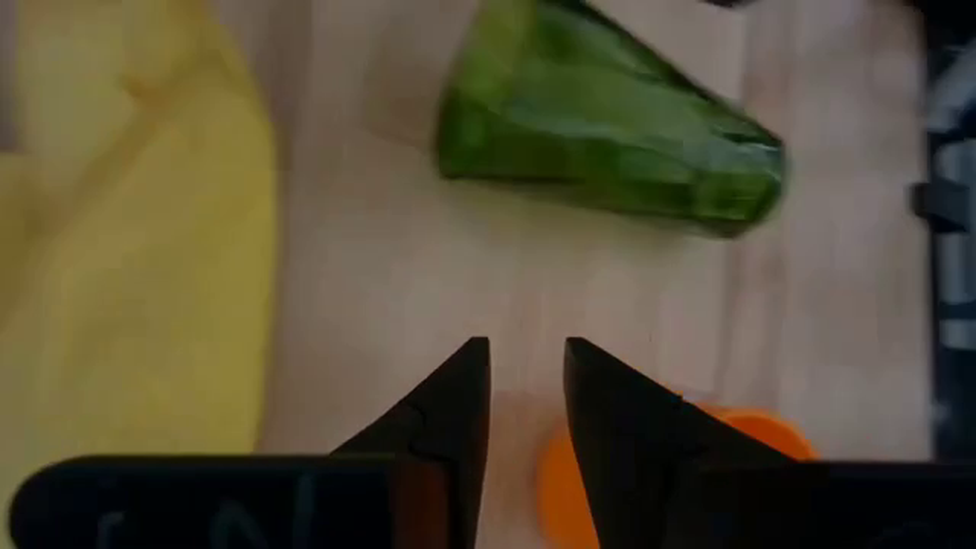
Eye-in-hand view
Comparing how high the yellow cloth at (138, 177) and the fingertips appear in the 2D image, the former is higher.
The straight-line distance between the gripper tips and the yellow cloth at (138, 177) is 14.4 centimetres.
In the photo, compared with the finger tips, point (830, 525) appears lower.
